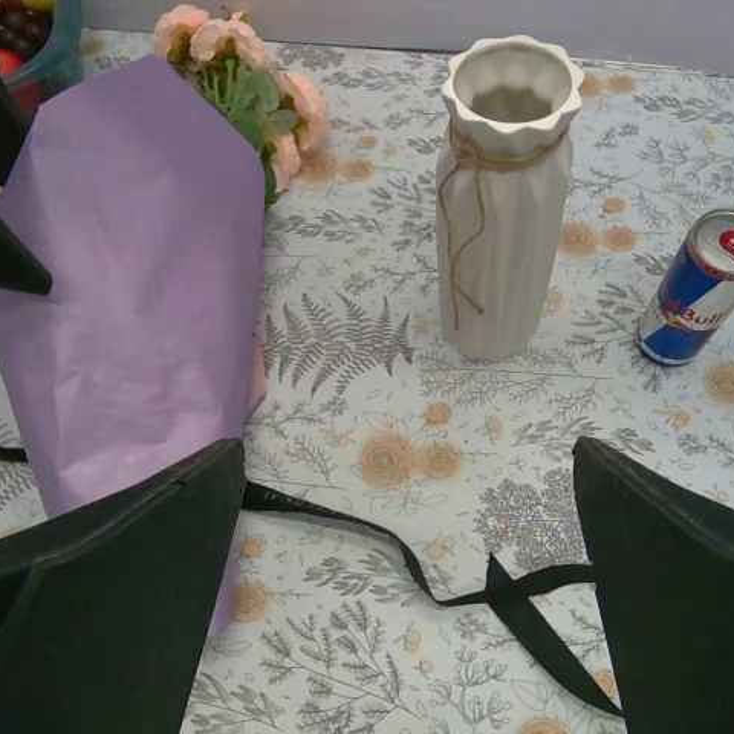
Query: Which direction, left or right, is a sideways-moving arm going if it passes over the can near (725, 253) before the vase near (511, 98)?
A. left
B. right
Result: A.
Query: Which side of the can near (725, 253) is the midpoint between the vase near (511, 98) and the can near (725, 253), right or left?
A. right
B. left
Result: B.
